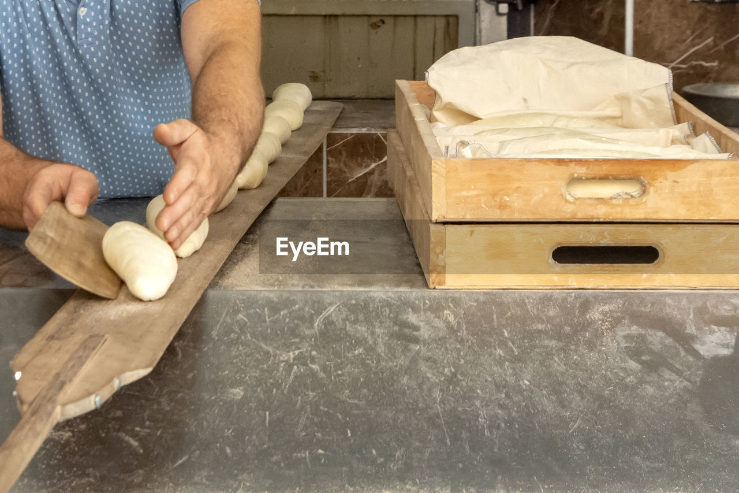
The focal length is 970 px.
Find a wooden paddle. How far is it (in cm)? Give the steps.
Position in the image: (74, 250)
Endpoints: (41, 215), (118, 295)
Size in pixels = sqrt((118 - 41)^2 + (295 - 215)^2) = 111 px
Real size: about 13.2 cm
Distance from the camera = focal length * real size / size in pixels = 970 * 13.2 / 111 = 115.4 cm
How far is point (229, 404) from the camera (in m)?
1.09
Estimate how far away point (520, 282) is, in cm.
127.1
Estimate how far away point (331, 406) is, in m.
1.08
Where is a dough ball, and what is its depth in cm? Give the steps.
Position in the image: (140, 259)
Endpoints: (111, 226), (166, 292)
Size in pixels = sqrt((166 - 111)^2 + (292 - 226)^2) = 86 px
Real size: about 10.5 cm
Distance from the camera = focal length * real size / size in pixels = 970 * 10.5 / 86 = 118.4 cm
